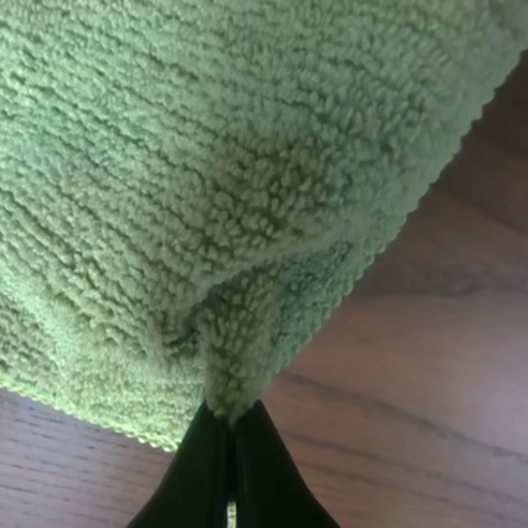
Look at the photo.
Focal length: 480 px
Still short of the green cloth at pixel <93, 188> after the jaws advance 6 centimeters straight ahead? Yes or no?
no
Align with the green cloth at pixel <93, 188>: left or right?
left
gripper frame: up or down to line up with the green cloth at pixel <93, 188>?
up
